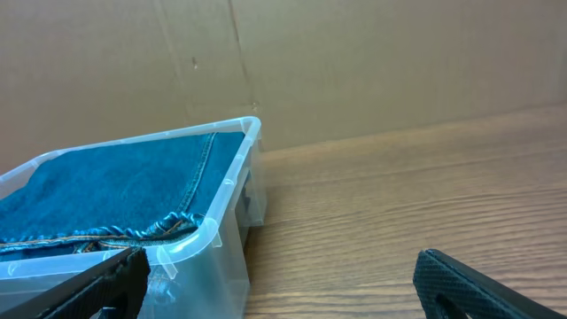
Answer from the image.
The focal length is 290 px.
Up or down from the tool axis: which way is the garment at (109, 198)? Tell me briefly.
Move the gripper down.
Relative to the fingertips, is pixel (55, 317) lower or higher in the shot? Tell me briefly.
Pixel (55, 317) is lower in the shot.
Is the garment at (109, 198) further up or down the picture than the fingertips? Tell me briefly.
The garment at (109, 198) is further up in the picture.
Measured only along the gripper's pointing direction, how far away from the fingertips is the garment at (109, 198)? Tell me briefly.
About 0.19 metres, forward only.
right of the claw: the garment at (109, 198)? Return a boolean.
false
